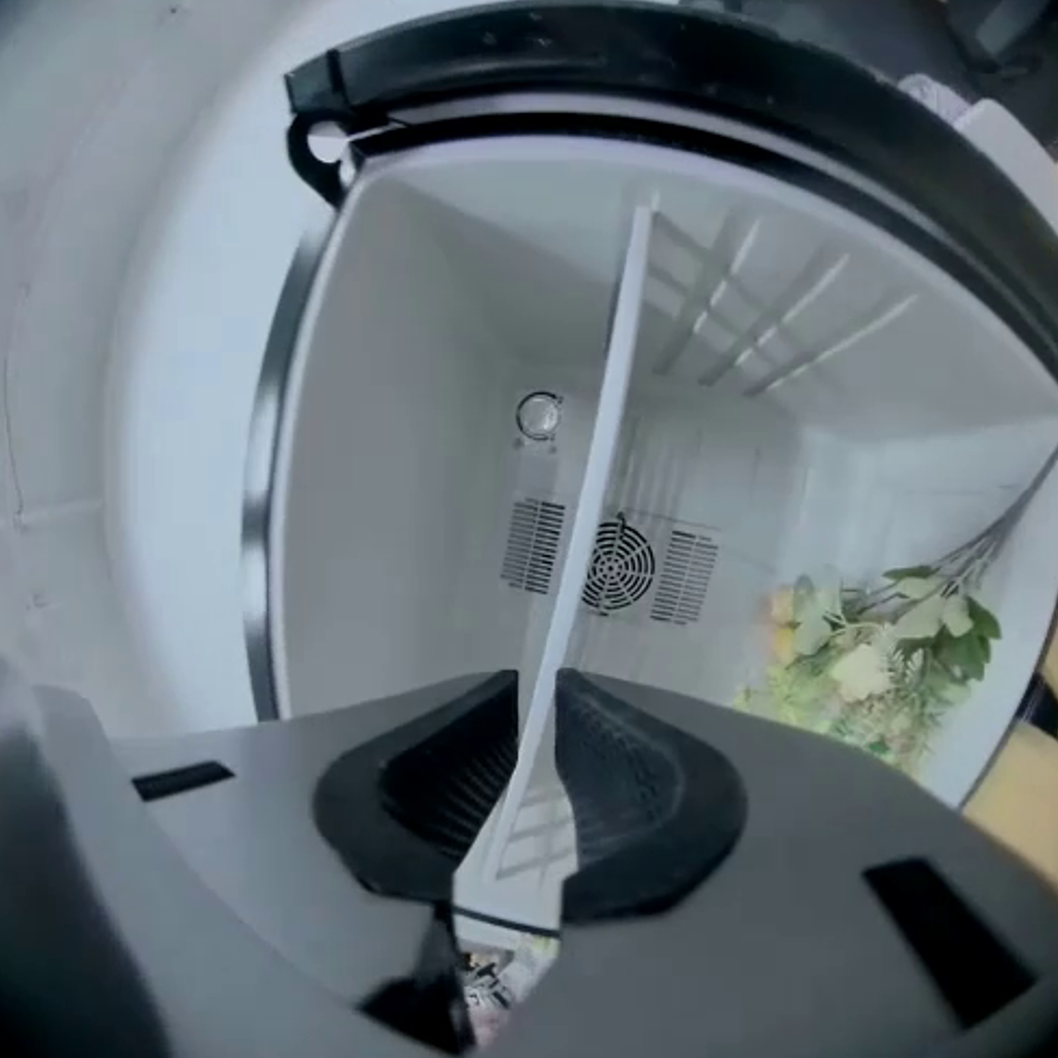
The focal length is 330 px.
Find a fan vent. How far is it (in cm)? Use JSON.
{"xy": [614, 562], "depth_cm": 29.7}
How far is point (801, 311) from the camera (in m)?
0.120
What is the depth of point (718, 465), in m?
0.271
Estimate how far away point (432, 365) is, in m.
0.175
